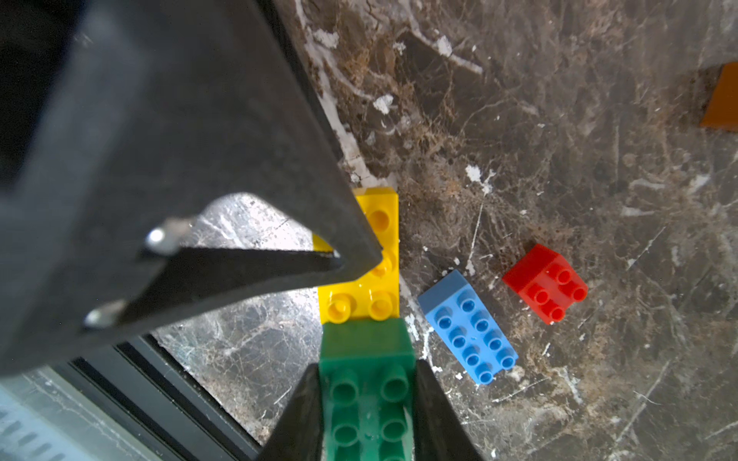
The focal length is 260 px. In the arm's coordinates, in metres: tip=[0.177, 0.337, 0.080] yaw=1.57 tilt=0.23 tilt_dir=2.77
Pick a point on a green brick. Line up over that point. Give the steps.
Green brick: pixel (366, 346)
Where the gripper would land: (369, 377)
Error right in the image ≈ -0.002 m
Error up in the image ≈ 0.015 m
Image right, in the arm's axes = (cos(yaw), sin(yaw)) = (cos(1.57), sin(1.57)) = (0.001, 1.000)
Image up, in the arm's axes = (-sin(yaw), cos(yaw)) = (-1.000, 0.001)
Move = error right · image right + error up · image up = -0.002 · (0.001, 1.000) + 0.015 · (-1.000, 0.001) = (-0.015, -0.002) m
Target = tip + move = (0.177, 0.337) + (-0.015, -0.002) = (0.162, 0.335) m
Distance to move = √((-0.015)² + (-0.002)²) = 0.015 m
Lined up before moving (within 0.02 m)? 0.015 < 0.02, so yes
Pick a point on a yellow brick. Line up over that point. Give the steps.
Yellow brick: pixel (360, 304)
Where the gripper would land: (369, 377)
Error right in the image ≈ -0.003 m
Error up in the image ≈ 0.022 m
Image right, in the arm's axes = (cos(yaw), sin(yaw)) = (cos(1.57), sin(1.57)) = (0.001, 1.000)
Image up, in the arm's axes = (-sin(yaw), cos(yaw)) = (-1.000, 0.001)
Move = error right · image right + error up · image up = -0.003 · (0.001, 1.000) + 0.022 · (-1.000, 0.001) = (-0.022, -0.003) m
Target = tip + move = (0.177, 0.337) + (-0.022, -0.003) = (0.155, 0.334) m
Distance to move = √((-0.022)² + (-0.003)²) = 0.022 m
Lined up before moving (within 0.02 m)? 0.022 ≥ 0.02, so no
